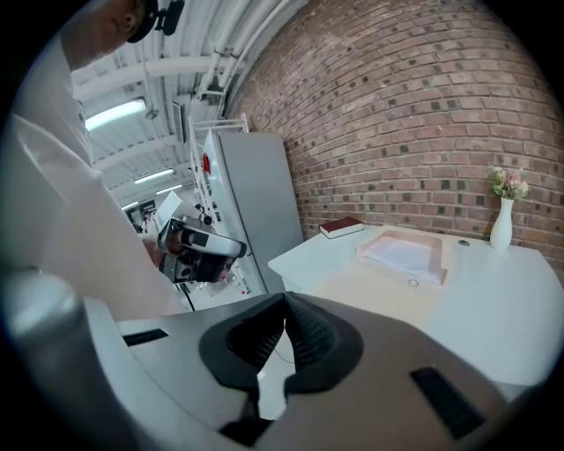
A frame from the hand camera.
Tell me how far into the scene the paper @ [400, 251] sits, measured from the camera. Give it in meters. -> It's 0.444 m away.
What is the Euclidean distance between the paper @ [400, 251] and the point at [299, 213]? Give it in meters. -> The distance is about 0.944 m.
Looking at this photo, is the point at [177, 305] or the point at [328, 149] farther from where the picture was taken? -> I'd go with the point at [177, 305].
How distant is the point at [328, 149] from the point at [211, 201]? Give it in meters. -> That's roughly 1.096 m.
